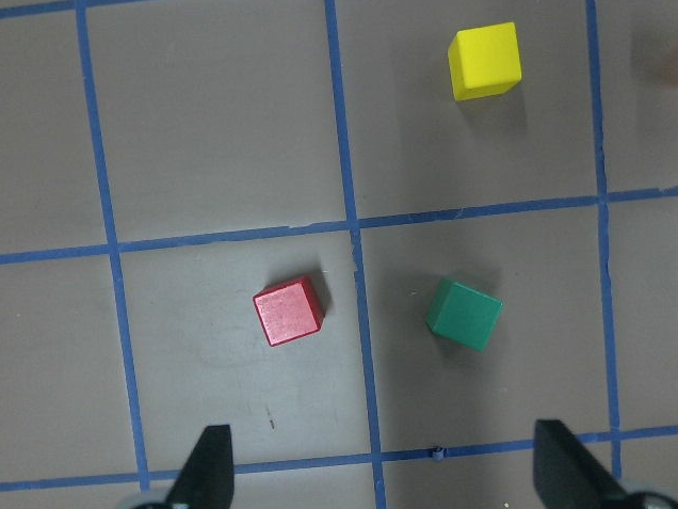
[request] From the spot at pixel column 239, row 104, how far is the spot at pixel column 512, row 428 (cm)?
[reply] Roughly 41.8 centimeters.
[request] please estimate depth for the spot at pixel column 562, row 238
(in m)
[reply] Roughly 0.478 meters.
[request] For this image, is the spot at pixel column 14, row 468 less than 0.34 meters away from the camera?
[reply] No.
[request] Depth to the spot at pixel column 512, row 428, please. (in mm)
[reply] Roughly 495 millimeters.
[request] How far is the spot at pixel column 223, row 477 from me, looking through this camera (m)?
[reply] Roughly 0.135 meters.
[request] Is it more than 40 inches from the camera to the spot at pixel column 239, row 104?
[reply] No.
